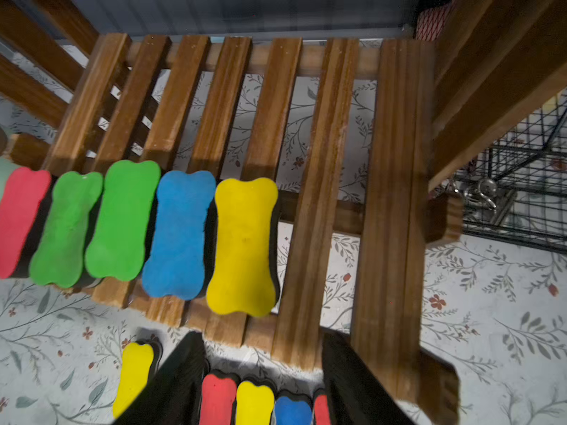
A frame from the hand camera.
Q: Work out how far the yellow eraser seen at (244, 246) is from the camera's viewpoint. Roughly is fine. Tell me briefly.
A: Around 5 inches.
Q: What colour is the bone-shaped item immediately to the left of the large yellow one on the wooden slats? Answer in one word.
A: Blue
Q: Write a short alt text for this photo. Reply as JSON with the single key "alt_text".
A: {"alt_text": "A row of colourful bone-shaped blocks with dark undersides on a slatted rack, with more on the floral-patterned surface below, near two black gripper fingers."}
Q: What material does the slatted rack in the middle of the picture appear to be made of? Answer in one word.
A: Wood
